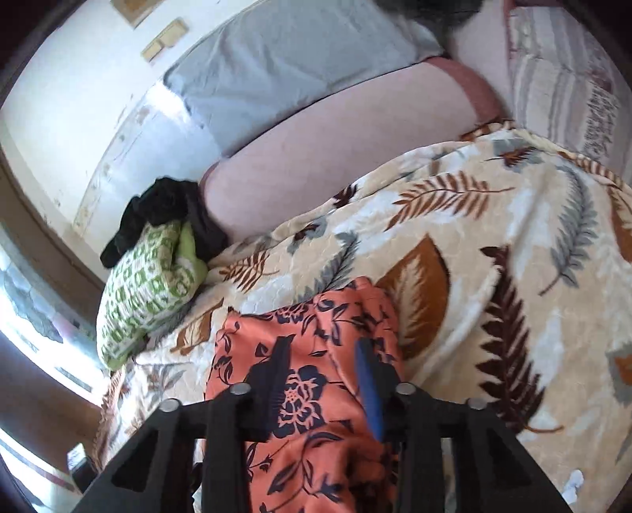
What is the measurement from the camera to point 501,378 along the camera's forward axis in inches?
5.91

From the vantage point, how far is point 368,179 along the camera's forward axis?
411 mm

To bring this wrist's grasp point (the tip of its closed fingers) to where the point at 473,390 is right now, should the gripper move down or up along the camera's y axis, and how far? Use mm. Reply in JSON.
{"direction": "down", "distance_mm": 59}

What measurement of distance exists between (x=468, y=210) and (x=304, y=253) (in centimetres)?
26.6

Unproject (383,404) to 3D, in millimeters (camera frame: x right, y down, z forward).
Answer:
(22, 43, 73)

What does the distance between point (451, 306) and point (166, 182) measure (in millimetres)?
642

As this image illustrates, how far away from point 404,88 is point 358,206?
27.9 centimetres

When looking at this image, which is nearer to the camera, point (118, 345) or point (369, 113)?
point (369, 113)

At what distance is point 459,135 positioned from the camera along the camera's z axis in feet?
1.151

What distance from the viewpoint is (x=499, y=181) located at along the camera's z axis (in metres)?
0.263

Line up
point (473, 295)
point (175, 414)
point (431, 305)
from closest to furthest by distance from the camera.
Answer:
1. point (175, 414)
2. point (473, 295)
3. point (431, 305)

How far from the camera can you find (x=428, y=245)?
0.282 meters

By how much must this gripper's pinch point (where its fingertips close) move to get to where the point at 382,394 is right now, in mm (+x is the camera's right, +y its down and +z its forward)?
(21, 4, -52)

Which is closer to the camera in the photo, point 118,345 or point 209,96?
point 209,96

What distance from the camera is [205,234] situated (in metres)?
0.498

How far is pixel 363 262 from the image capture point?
323 millimetres

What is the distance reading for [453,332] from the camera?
194 millimetres

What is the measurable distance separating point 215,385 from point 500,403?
0.938 ft

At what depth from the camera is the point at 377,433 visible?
0.067 meters

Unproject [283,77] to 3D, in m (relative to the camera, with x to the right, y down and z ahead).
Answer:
(-0.083, -0.449, 0.401)

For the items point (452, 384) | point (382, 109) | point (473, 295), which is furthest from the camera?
point (382, 109)

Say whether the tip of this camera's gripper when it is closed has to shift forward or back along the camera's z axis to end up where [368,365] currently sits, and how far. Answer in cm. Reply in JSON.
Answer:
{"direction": "back", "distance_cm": 3.5}

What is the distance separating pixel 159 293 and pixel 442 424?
0.537m

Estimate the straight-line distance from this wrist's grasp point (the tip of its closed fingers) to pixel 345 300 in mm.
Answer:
105

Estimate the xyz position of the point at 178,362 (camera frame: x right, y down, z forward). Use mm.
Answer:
(-273, 162, 390)

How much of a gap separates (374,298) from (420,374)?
8.6 cm

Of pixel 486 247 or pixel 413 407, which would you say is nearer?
pixel 413 407
